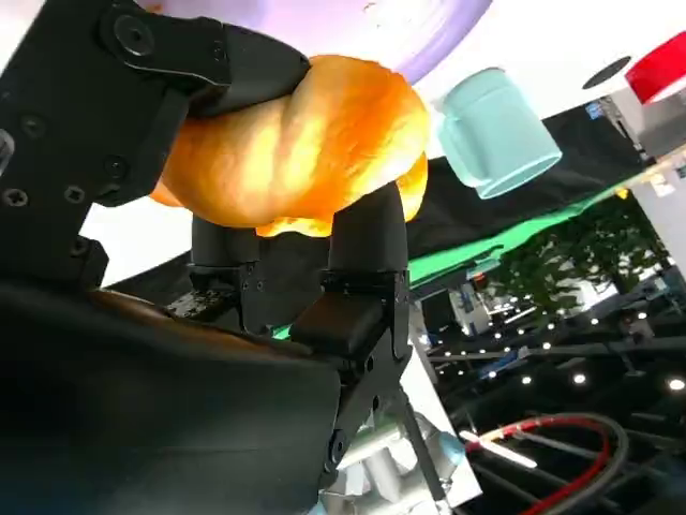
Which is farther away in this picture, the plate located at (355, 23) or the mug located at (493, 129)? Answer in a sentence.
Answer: Comparing the mug located at (493, 129) and the plate located at (355, 23), the more distant object is the mug.
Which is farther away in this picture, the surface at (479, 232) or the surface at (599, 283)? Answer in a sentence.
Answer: Comparing the surface at (599, 283) and the surface at (479, 232), the more distant object is the surface at (599, 283).
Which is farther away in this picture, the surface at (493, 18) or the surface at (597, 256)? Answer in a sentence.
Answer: Comparing the surface at (597, 256) and the surface at (493, 18), the more distant object is the surface at (597, 256).
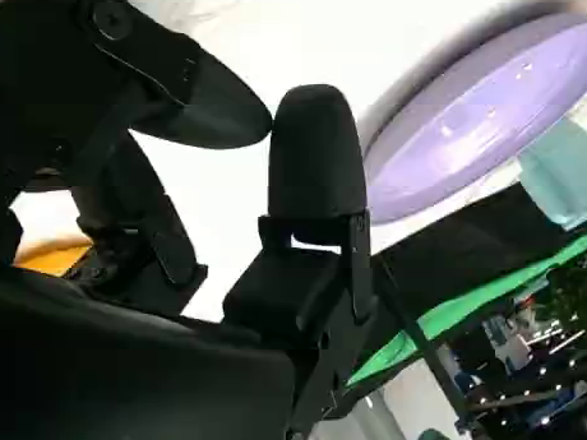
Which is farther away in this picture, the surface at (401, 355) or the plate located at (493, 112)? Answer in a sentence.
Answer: Comparing the plate located at (493, 112) and the surface at (401, 355), the more distant object is the surface at (401, 355).
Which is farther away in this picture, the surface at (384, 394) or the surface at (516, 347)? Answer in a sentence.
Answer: Comparing the surface at (516, 347) and the surface at (384, 394), the more distant object is the surface at (516, 347).
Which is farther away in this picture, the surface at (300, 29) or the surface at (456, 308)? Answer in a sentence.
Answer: Comparing the surface at (456, 308) and the surface at (300, 29), the more distant object is the surface at (456, 308).
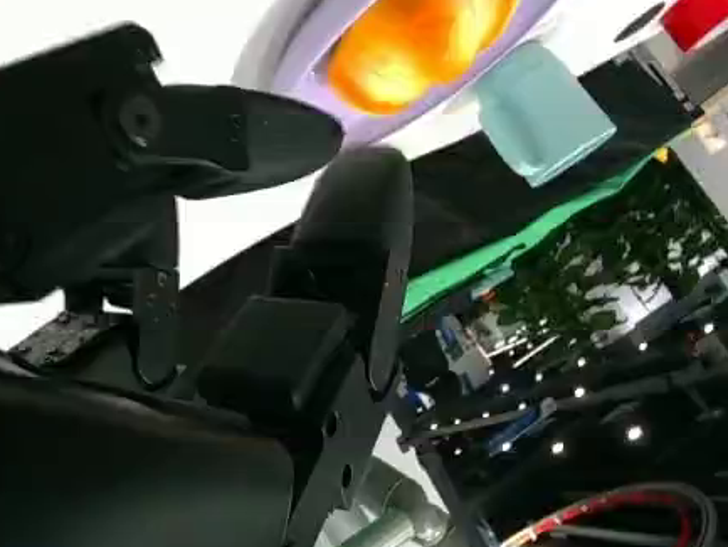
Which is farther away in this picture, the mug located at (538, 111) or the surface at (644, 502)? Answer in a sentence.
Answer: Comparing the surface at (644, 502) and the mug located at (538, 111), the more distant object is the surface at (644, 502).
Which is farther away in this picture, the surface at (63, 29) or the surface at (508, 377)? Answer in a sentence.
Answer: Comparing the surface at (508, 377) and the surface at (63, 29), the more distant object is the surface at (508, 377).
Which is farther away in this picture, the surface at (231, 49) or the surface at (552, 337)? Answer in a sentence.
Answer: Comparing the surface at (552, 337) and the surface at (231, 49), the more distant object is the surface at (552, 337).
